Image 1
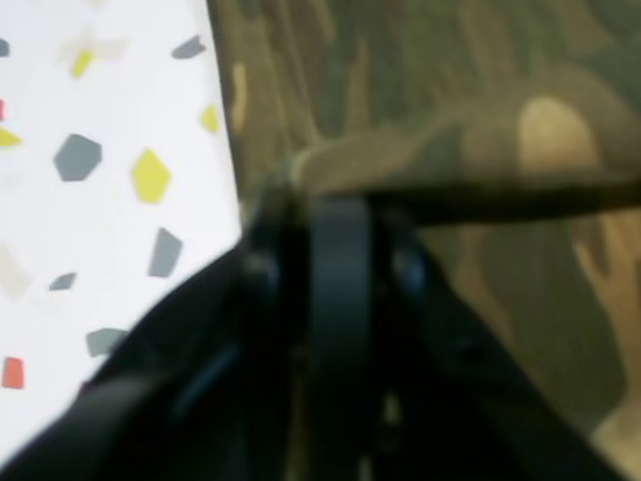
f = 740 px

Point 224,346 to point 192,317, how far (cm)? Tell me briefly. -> approx 0.7 cm
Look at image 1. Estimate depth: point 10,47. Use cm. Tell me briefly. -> Somewhere near 19.2 cm.
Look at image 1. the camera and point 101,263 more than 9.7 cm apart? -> yep
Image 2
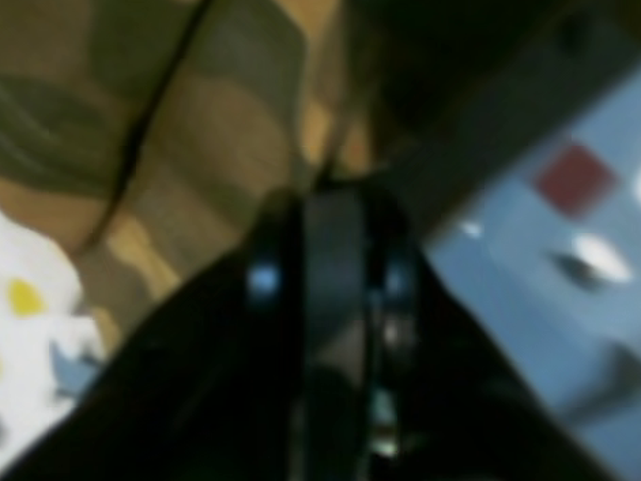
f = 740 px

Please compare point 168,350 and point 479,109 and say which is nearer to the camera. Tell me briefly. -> That would be point 168,350.
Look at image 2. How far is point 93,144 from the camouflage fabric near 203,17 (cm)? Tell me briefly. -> I get 3.5 cm.
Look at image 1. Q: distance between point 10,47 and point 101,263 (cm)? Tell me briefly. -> About 6.8 cm.
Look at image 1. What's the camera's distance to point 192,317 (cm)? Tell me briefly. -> Maybe 9.2 cm.
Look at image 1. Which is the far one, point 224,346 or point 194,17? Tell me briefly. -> Point 194,17 is the more distant one.
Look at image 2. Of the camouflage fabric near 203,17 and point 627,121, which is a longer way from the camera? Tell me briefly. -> The camouflage fabric near 203,17 is the more distant one.
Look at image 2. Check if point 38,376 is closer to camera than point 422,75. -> nope
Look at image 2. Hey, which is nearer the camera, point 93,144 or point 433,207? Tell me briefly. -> Point 433,207 is closer.
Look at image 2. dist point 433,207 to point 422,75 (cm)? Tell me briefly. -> Around 2.3 cm, point to point.
